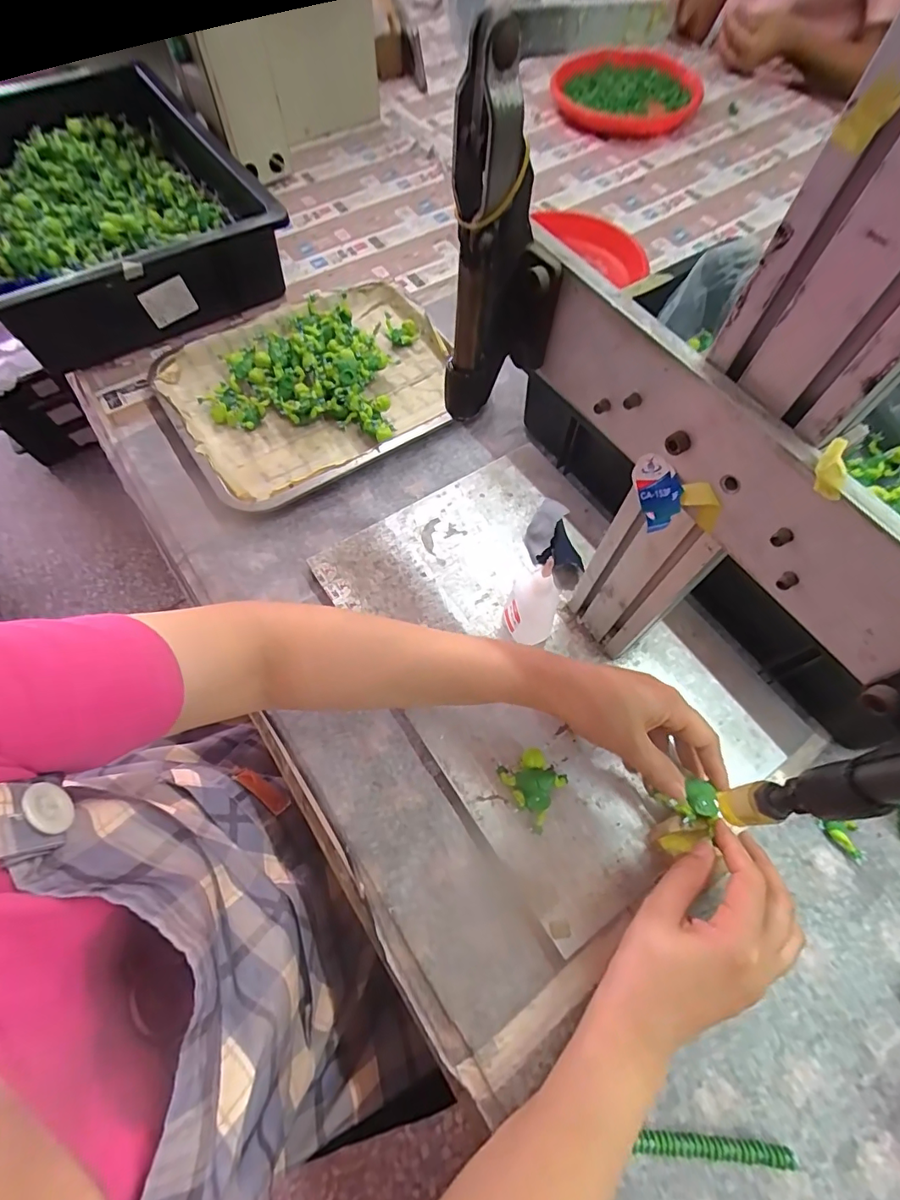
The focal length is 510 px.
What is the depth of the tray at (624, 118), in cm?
80.6
